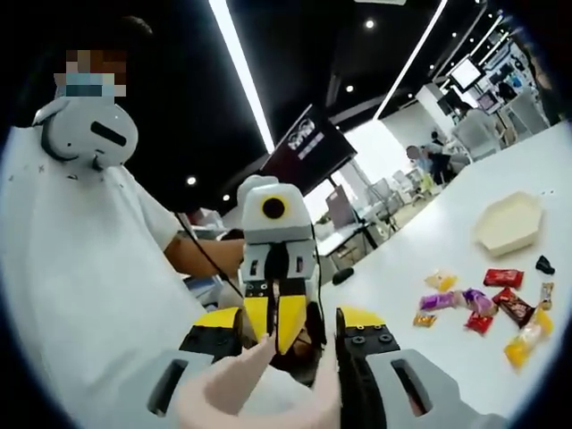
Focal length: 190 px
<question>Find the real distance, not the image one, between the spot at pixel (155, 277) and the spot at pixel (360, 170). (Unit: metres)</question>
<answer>5.273 metres</answer>
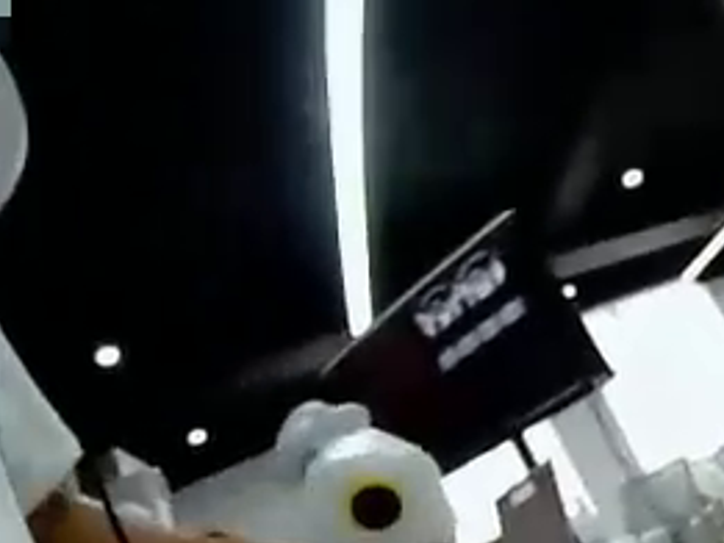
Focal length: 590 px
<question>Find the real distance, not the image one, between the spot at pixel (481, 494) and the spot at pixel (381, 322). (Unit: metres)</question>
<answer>3.784 metres</answer>
